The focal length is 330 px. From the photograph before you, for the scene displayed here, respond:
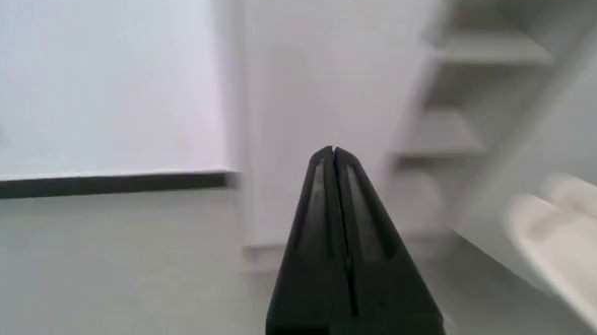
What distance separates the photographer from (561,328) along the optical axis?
0.92 m

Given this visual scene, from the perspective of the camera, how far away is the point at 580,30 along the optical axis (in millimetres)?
494

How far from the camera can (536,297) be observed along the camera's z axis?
973 mm

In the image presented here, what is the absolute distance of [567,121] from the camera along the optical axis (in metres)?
0.56

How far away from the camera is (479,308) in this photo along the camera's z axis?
3.109 ft

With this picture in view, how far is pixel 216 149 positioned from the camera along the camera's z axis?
869mm

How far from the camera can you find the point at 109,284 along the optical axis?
91.6 cm

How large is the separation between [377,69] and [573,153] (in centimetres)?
40.7

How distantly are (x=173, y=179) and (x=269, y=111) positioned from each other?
544mm

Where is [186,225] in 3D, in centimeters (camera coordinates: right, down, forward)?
(-34.7, 17.9, 101.5)

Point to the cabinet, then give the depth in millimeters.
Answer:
(318, 77), 457 millimeters

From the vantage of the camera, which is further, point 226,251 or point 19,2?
point 226,251

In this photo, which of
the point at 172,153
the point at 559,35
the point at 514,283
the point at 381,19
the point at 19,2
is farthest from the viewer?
the point at 514,283

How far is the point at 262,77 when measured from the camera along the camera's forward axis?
0.44 metres

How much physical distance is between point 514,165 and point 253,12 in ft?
1.91

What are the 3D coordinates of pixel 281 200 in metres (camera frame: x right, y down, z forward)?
(-0.032, 0.060, 0.603)

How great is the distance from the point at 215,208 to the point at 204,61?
1.501ft

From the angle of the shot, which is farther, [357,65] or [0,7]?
[0,7]
